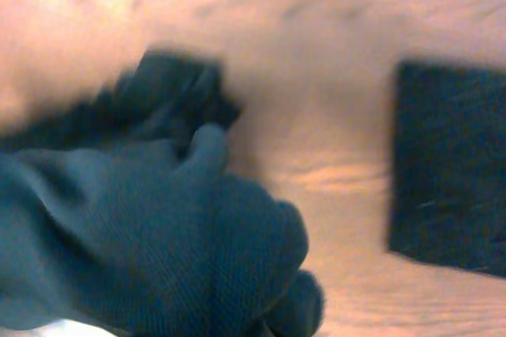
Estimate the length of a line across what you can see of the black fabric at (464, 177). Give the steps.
Real size ≈ 24.6 cm
Edge pixels: (461, 268), (469, 68)
Size in the image = √((469 − 461)² + (268 − 68)²) = 200 px
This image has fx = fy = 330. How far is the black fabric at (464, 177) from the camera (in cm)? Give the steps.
Depth = focal length × real size / size in the image = 330 × 24.6 / 200 = 40.6 cm
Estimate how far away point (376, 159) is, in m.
0.45
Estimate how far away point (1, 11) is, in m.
0.53
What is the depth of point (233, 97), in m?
0.48
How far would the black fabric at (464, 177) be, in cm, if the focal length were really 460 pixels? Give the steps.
Depth = focal length × real size / size in the image = 460 × 24.6 / 200 = 56.6 cm
